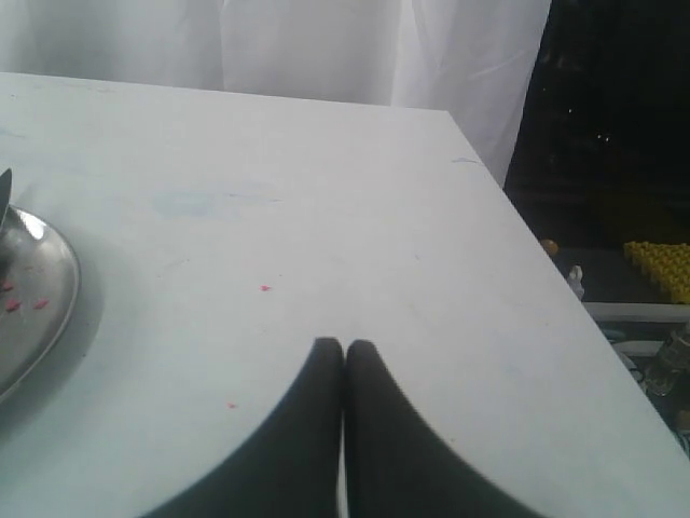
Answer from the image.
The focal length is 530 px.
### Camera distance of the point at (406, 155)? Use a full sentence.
In camera coordinates, the point at (406, 155) has a depth of 629 mm.

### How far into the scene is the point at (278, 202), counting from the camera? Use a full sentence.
The camera's distance to the point at (278, 202) comes out to 510 mm.

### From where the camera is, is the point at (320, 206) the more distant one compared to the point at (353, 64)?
No

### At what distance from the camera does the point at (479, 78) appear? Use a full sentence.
Seen from the camera, the point at (479, 78) lies at a depth of 783 mm.

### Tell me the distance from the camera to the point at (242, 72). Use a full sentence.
The distance from the camera to the point at (242, 72) is 739 mm.

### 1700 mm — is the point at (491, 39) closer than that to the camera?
Yes

